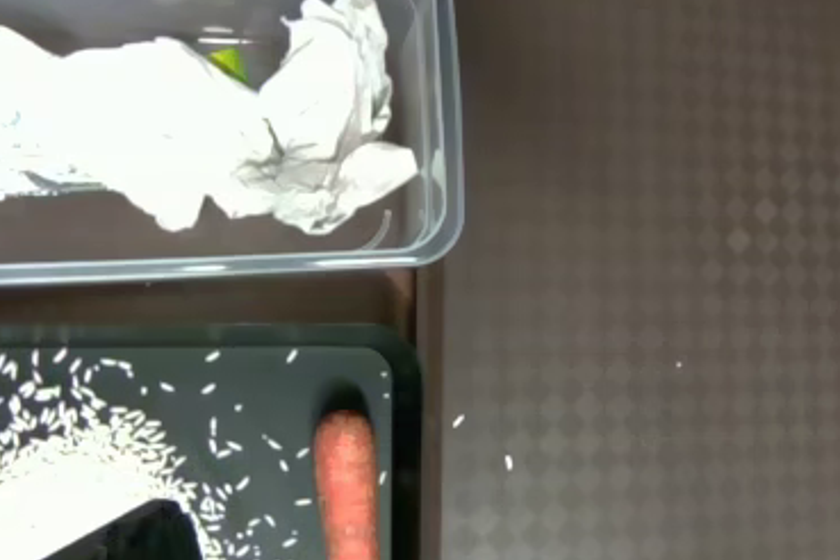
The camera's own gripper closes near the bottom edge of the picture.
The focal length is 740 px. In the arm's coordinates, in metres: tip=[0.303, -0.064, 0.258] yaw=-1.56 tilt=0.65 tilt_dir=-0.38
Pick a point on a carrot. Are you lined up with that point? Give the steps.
Carrot: pixel (347, 435)
Spot straight below the gripper: (372, 422)
Error right in the picture ≈ -0.012 m
Error up in the picture ≈ -0.005 m
Picture right, in the arm's axes = (cos(yaw), sin(yaw)) = (cos(-1.56), sin(-1.56)) = (0.011, -1.000)
Picture up, in the arm's axes = (-sin(yaw), cos(yaw)) = (1.000, 0.011)
Move = error right × picture right + error up × picture up = -0.012 × (0.011, -1.000) + (-0.005) × (1.000, 0.011) = (-0.005, 0.012) m
Goal = tip + move = (0.303, -0.064) + (-0.005, 0.012) = (0.298, -0.052) m
Distance to move = √((-0.005)² + 0.012²) = 0.013 m
Lined up (within 0.02 m)? 0.013 < 0.02, so yes
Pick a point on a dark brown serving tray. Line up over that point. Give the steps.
Dark brown serving tray: pixel (686, 338)
Spot straight below the gripper: (372, 422)
Error right in the picture ≈ 0.165 m
Error up in the picture ≈ 0.042 m
Picture right, in the arm's axes = (cos(yaw), sin(yaw)) = (cos(-1.56), sin(-1.56)) = (0.011, -1.000)
Picture up, in the arm's axes = (-sin(yaw), cos(yaw)) = (1.000, 0.011)
Move = error right × picture right + error up × picture up = 0.165 × (0.011, -1.000) + 0.042 × (1.000, 0.011) = (0.044, -0.165) m
Goal = tip + move = (0.303, -0.064) + (0.044, -0.165) = (0.347, -0.229) m
Distance to move = √(0.044² + (-0.165)²) = 0.171 m
Lined up already (within 0.02 m)? 0.171 ≥ 0.02, so no
